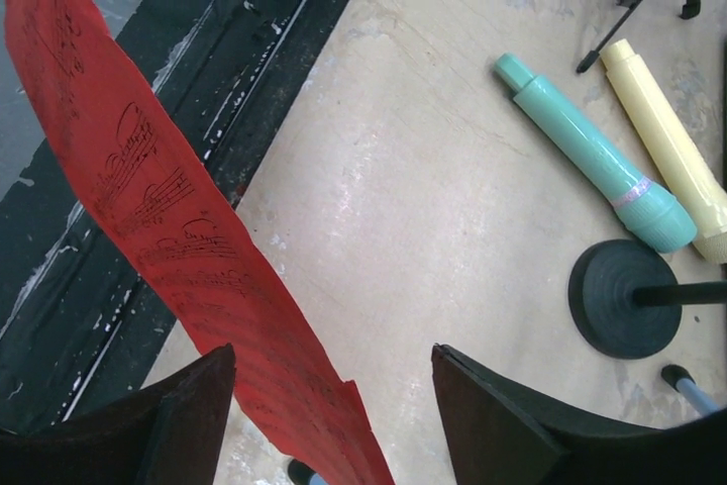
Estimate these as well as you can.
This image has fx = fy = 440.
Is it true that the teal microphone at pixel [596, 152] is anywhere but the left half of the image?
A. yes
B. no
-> A.
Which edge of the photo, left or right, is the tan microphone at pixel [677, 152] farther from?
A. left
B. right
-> A.
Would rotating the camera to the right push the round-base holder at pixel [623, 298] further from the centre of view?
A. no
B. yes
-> A.
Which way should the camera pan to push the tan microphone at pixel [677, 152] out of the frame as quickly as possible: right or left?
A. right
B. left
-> B.
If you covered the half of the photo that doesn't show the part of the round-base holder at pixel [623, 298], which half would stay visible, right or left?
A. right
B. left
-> A.
